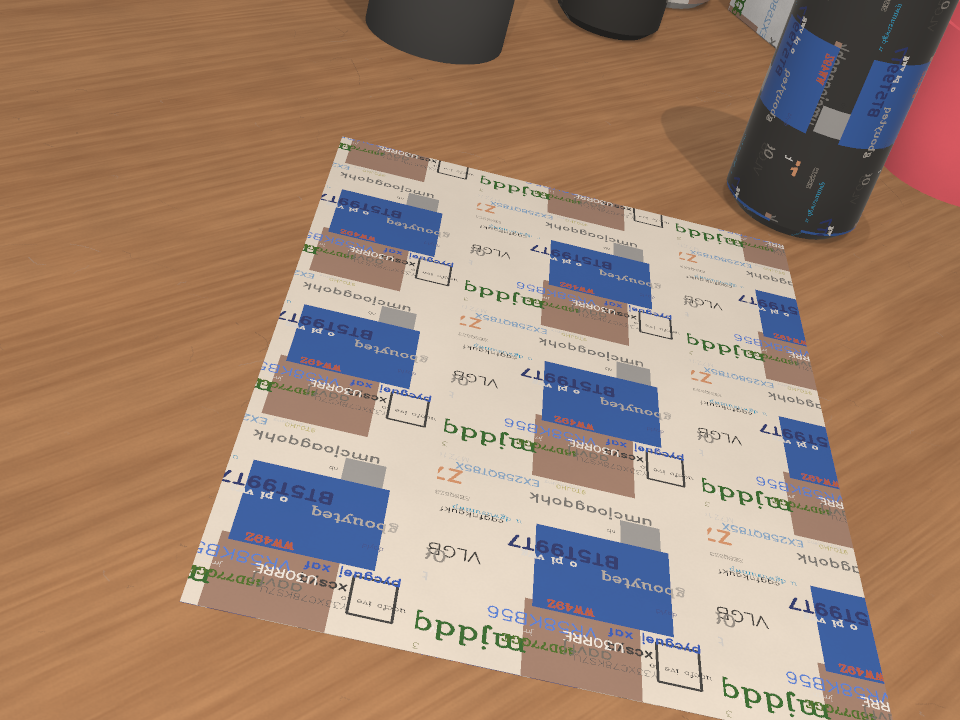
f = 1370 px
Between pixel <453, 606> and the mug at <934, 126>, what's closest to the camera? Answer: pixel <453, 606>
For my depth test, please say which of pixel <425, 383> and pixel <721, 169> is the farther object. Answer: pixel <721, 169>
What's the camera depth reading for pixel <882, 124>? Answer: 61.0 cm
Range to pixel <796, 59>? Answer: 60.8 cm
Tell me the distance between the camera and pixel <767, 176>. Answer: 63.3 cm
How far does pixel <588, 160> lie from the point of view of this shot? Answer: 66.1 cm
